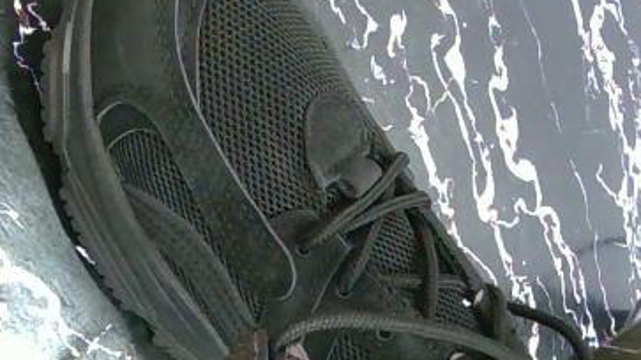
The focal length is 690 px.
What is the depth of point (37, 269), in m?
0.208
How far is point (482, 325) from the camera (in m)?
0.196
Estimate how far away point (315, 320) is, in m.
0.179
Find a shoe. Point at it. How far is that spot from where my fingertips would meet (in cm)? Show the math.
Where the fingertips would meet: at (276, 357), depth ≈ 14.9 cm
Shoe: at (241, 200), depth ≈ 17.8 cm
Forward = object depth - fingertip depth = 17.8 - 14.9 = 2.9 cm
Right of the fingertips ≈ -0.9 cm
Down from the fingertips ≈ -3.7 cm
Distance = √(forward² + right² + down²) = √(2.9² + (-0.9)² + (-3.7)²) = 4.8 cm
